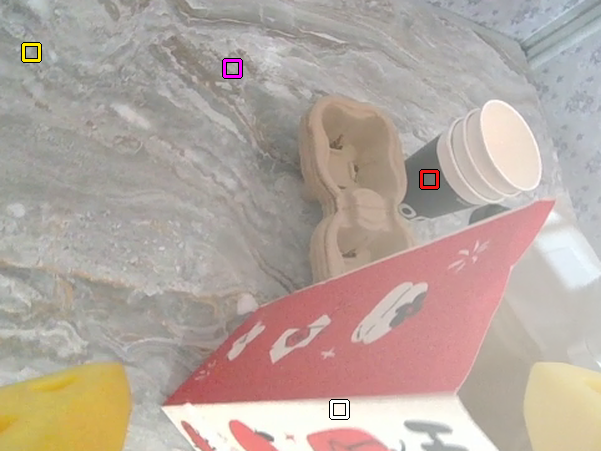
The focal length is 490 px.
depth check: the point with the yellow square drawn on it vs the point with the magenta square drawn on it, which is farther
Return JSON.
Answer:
{"result": "point with the magenta square drawn on it"}
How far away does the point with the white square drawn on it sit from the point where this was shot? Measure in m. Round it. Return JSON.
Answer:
{"result_m": 0.18}
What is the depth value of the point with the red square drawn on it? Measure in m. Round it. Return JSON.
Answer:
{"result_m": 0.46}
